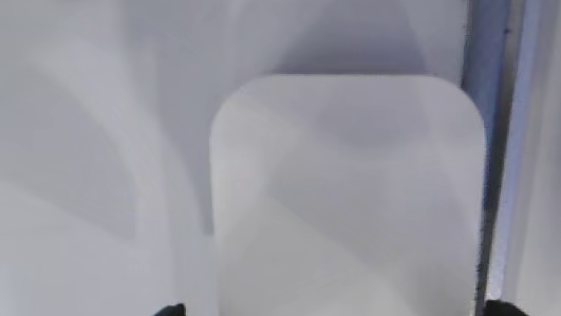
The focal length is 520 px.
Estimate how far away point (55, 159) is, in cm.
14.2
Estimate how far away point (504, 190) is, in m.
0.161
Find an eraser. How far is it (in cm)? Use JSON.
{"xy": [349, 184], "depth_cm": 11.3}
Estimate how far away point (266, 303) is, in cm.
12.1
